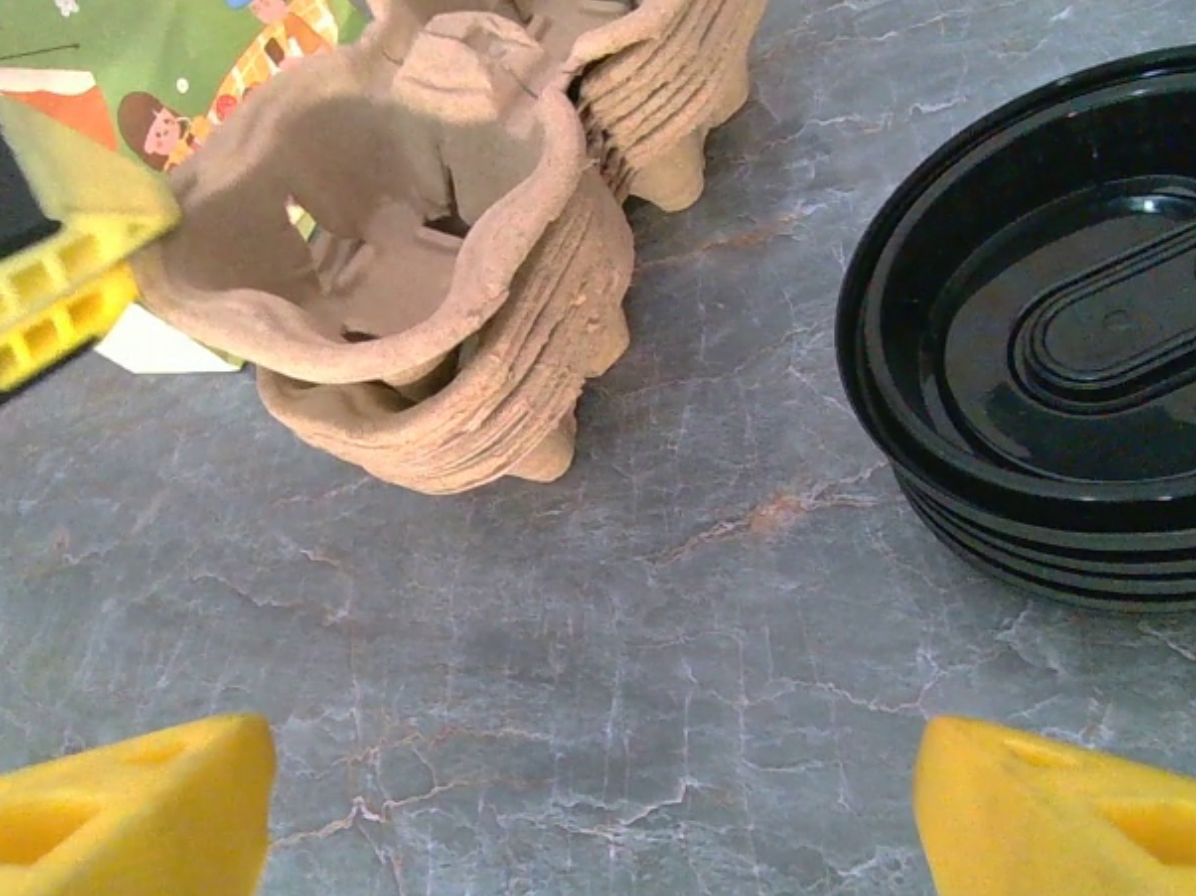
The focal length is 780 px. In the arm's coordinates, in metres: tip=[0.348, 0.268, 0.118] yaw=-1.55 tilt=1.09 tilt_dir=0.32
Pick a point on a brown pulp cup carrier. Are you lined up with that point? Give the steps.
Brown pulp cup carrier: pixel (424, 340)
Where the gripper would land if it went straight down: (827, 836)
Gap right in the picture ≈ -0.046 m
Gap up in the picture ≈ 0.090 m
Picture right, in the arm's axes = (cos(yaw), sin(yaw)) = (cos(-1.55), sin(-1.55)) = (0.021, -1.000)
Picture up, in the arm's axes = (-sin(yaw), cos(yaw)) = (1.000, 0.021)
Move = gap right * picture right + gap up * picture up = -0.046 * (0.021, -1.000) + 0.090 * (1.000, 0.021) = (0.089, 0.048) m
Goal = tip + move = (0.348, 0.268) + (0.089, 0.048) = (0.437, 0.316) m
Length of the move = sqrt(0.089^2 + 0.048^2) = 0.101 m
Lined up (within 0.02 m)? 0.101 >= 0.02, so no
